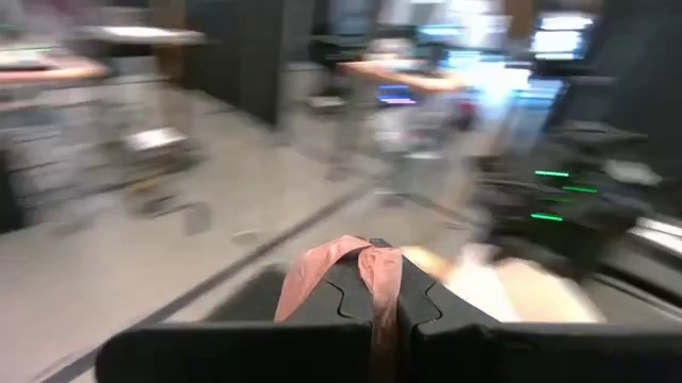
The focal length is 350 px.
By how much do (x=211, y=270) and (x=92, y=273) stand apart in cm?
59.8

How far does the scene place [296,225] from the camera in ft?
8.286

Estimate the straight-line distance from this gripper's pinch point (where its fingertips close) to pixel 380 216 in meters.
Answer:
2.757

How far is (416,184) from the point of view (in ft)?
11.471

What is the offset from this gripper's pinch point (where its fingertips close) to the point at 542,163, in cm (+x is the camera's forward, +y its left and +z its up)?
(36.8, -26.7, 6.2)

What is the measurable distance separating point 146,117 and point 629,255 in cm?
385.9

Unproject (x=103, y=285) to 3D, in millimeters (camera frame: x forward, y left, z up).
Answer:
(1762, 1237, -472)

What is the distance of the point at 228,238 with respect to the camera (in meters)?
2.250

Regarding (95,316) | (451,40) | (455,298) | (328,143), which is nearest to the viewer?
(455,298)

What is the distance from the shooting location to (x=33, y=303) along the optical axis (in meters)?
1.601

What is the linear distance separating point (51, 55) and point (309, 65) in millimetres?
2422

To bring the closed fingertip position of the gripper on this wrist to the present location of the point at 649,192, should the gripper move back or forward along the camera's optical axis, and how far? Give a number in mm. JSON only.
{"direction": "forward", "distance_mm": 518}

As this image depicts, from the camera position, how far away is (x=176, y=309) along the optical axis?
1717mm

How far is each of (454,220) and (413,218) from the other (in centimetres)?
38.0

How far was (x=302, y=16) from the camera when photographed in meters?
3.585

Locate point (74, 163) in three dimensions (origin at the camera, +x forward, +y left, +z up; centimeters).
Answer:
(258.8, 204.4, 23.5)

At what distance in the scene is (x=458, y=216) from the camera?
10.114 feet

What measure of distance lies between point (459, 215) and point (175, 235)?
2298mm

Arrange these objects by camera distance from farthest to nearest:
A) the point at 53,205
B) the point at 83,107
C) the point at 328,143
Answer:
the point at 328,143, the point at 83,107, the point at 53,205

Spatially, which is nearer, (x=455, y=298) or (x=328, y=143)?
(x=455, y=298)

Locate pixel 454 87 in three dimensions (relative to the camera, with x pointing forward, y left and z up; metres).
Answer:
(2.500, -0.805, 0.775)

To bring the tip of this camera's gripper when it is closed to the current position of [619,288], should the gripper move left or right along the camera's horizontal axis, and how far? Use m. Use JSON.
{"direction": "right", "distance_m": 0.739}

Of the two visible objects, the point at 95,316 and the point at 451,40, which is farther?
the point at 451,40

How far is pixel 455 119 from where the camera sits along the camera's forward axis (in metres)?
3.478

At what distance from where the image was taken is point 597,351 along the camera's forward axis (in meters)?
0.036

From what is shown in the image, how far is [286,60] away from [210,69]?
3.340 feet

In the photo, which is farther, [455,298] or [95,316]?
[95,316]
